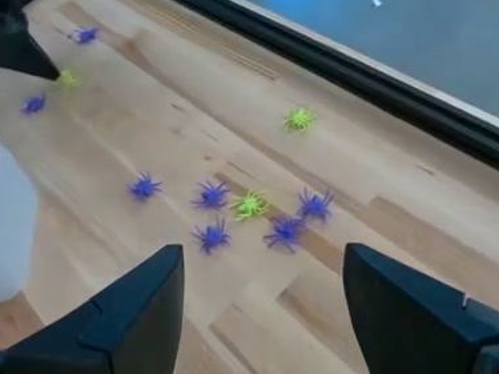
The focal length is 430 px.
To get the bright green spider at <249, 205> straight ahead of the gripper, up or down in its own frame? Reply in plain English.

To aim directly at the bright green spider at <249, 205>, the end effector must shift, in its own frame, down.

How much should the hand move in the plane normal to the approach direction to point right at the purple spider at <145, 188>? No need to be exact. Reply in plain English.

To line the gripper up with the purple spider at <145, 188> in its own frame, it should move 85 mm to the left and 79 mm down.

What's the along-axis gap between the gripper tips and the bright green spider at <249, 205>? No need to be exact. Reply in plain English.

To be level with the bright green spider at <249, 205>, the gripper must still advance 226 mm.

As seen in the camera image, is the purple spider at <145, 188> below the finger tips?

No.

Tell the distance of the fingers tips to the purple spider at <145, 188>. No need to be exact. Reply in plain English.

From the fingertips, the distance to the purple spider at <145, 188> comes to 284 mm.

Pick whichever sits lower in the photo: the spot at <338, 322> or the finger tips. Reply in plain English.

The spot at <338, 322> is lower in the photo.

